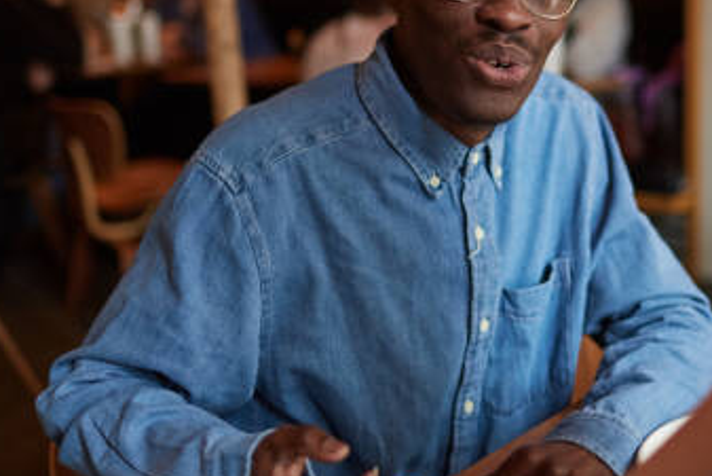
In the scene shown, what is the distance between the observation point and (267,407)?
4.29 ft

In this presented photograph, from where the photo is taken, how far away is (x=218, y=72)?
11.8ft

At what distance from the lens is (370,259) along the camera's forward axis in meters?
1.25

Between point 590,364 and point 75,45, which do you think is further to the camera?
point 75,45

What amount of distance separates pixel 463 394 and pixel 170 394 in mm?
357

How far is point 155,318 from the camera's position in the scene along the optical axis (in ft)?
3.81

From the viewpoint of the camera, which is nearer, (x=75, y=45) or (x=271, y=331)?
(x=271, y=331)

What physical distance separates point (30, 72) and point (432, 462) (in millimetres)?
4145

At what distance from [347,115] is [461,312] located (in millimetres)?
272

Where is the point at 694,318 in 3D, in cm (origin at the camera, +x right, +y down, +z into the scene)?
(44, 10, 134)

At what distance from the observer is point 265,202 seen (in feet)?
4.01

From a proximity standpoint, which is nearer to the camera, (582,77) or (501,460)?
(501,460)

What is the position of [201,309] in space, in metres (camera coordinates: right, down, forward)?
(-0.17, 0.08, 1.17)

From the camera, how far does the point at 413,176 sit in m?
1.25

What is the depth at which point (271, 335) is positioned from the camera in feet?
4.13

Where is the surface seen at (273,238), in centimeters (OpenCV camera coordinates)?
(-9, 0, 123)

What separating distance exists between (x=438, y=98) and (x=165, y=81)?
455 cm

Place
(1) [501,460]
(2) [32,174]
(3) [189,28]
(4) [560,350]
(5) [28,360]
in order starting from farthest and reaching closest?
(3) [189,28], (2) [32,174], (5) [28,360], (4) [560,350], (1) [501,460]

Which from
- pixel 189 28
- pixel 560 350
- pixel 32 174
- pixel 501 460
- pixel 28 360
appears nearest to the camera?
pixel 501 460

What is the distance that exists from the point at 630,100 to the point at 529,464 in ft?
12.3

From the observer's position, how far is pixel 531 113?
1.40m

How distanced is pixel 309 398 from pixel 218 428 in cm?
25

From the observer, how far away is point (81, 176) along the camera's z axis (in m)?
4.00
